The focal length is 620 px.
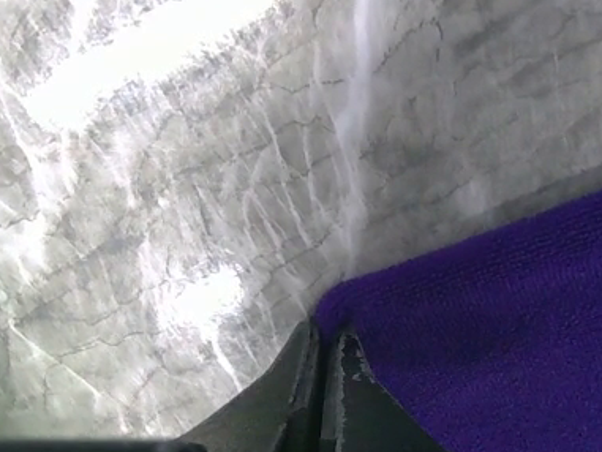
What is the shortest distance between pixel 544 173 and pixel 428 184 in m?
0.025

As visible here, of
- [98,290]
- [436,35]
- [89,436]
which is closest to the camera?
[436,35]

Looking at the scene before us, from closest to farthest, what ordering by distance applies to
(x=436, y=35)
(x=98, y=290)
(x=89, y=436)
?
1. (x=436, y=35)
2. (x=98, y=290)
3. (x=89, y=436)

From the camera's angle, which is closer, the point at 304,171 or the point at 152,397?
the point at 304,171

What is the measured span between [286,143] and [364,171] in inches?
0.70

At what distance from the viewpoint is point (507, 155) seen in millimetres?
131

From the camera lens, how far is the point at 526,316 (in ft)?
0.477

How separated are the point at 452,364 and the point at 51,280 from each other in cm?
9.9

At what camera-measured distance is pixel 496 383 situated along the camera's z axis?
0.153 m

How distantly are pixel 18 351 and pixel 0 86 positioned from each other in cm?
6.6

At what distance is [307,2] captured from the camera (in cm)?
12.2

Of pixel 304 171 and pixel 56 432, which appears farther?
pixel 56 432

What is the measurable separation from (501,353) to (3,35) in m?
0.130

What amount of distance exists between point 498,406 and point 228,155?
0.094 m

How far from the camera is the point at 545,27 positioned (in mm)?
121

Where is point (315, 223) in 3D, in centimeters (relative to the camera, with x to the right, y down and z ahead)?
(0.3, 0.0, 14.0)

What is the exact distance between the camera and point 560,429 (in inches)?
6.15

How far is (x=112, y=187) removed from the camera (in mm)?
140

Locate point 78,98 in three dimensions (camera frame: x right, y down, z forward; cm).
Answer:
(-4.5, -2.6, 13.3)

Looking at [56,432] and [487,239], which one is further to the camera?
[56,432]

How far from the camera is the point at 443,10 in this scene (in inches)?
4.77

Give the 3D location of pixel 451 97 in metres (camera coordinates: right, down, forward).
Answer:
(0.031, -0.027, 0.127)

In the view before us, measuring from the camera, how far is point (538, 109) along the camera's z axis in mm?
127
